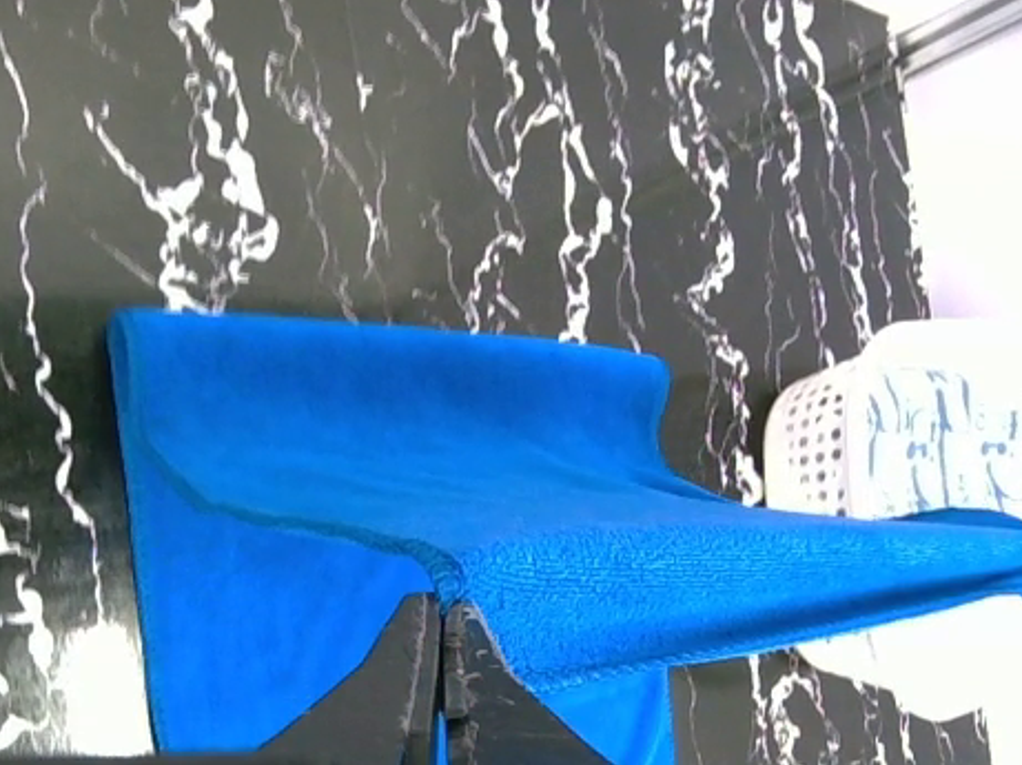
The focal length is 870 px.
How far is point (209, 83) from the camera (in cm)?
37.9
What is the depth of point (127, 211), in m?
0.356
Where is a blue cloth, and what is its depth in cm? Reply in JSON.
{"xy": [326, 471], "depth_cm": 37.3}
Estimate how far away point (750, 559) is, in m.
0.193
